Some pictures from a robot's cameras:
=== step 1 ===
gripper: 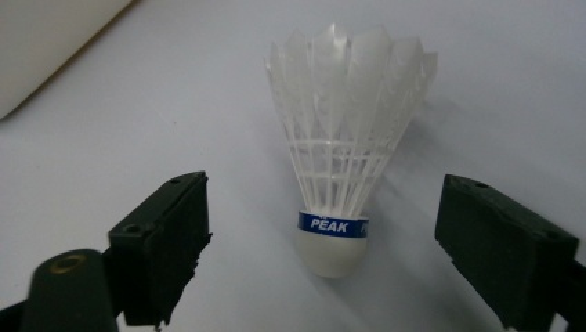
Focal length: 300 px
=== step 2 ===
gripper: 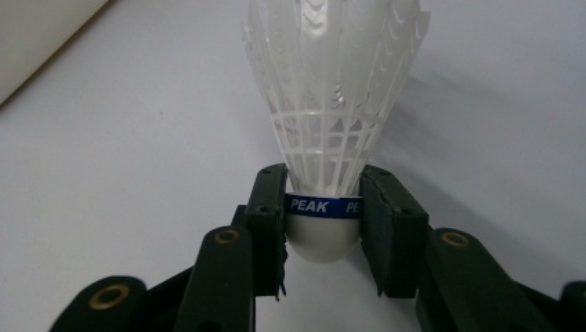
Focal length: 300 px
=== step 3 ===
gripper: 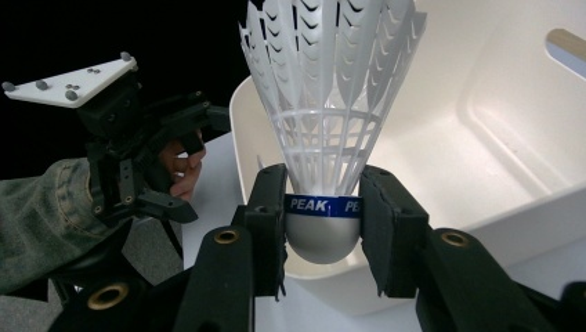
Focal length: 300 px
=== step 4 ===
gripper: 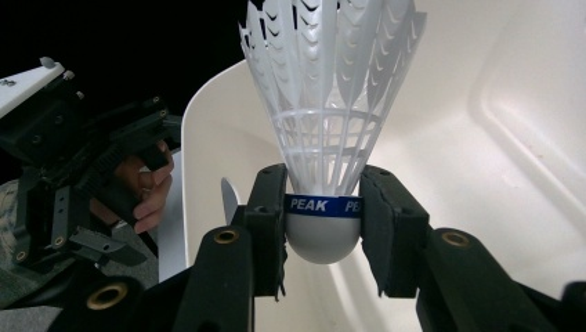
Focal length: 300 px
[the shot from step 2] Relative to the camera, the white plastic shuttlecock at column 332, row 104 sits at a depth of 7.6 cm.
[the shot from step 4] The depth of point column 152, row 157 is 25.6 cm.
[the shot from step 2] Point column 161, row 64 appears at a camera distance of 19.0 cm.
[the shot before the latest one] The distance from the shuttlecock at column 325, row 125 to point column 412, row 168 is 27.3 cm.
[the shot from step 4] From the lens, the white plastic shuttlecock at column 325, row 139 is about 8.0 cm away.
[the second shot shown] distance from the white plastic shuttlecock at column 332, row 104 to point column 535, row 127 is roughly 9.1 cm
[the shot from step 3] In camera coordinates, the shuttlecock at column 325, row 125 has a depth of 7.8 cm.
